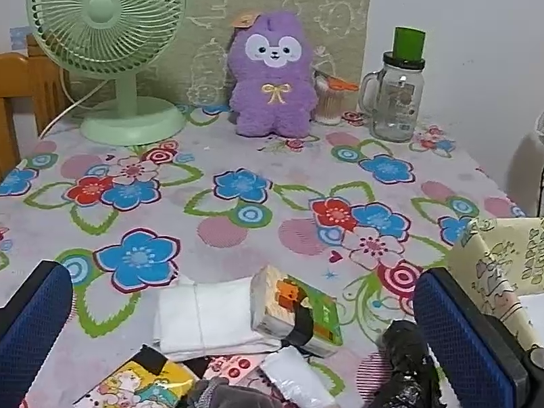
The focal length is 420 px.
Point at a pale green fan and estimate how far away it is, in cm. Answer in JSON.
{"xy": [106, 26], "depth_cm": 49.3}
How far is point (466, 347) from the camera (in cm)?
7.4
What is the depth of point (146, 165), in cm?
55.7
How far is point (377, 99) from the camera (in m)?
0.669
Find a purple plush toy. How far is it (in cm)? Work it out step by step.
Pixel: (274, 78)
Edge pixels: (232, 78), (313, 73)
Size in pixels = √((313 − 232)² + (78 − 73)²) = 81 px
Physical size ≈ 13.4 cm
Depth = focal length × physical size / size in pixels = 420 × 13.4 / 81 = 69.5 cm
